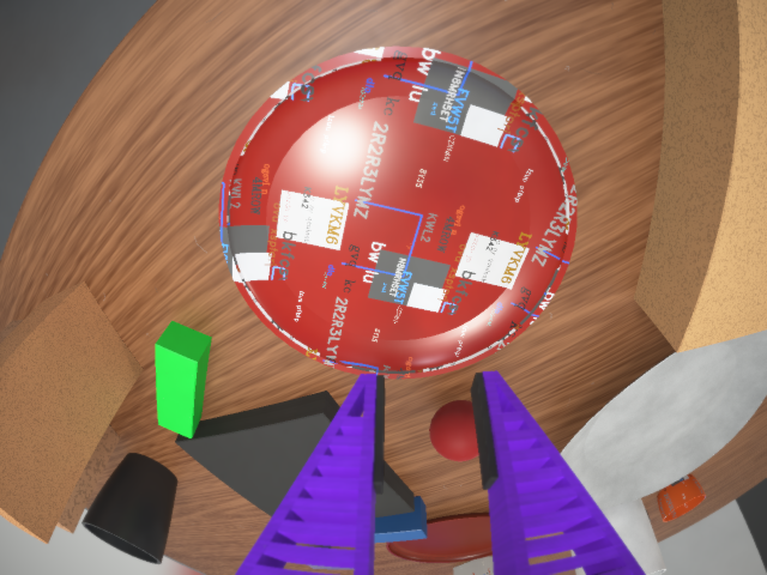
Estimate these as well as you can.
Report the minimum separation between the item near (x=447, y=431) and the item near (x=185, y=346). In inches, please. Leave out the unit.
6.1
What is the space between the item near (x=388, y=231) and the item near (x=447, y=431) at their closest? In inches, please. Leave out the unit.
1.2
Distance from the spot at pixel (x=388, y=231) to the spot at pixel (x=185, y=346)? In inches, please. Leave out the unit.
5.7
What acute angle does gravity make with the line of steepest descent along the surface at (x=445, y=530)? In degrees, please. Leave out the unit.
89
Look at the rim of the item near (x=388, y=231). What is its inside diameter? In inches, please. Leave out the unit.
6.7
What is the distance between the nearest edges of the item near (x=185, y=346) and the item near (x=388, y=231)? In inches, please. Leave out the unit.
2.0
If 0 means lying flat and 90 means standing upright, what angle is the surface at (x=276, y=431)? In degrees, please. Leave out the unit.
1
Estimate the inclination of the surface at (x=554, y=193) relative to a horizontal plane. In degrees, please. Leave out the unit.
33
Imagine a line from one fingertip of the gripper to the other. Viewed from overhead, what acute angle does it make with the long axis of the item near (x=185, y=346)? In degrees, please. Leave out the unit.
65
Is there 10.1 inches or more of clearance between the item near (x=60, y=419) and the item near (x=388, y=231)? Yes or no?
no
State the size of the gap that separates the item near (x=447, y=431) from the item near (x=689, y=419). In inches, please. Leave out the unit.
2.5
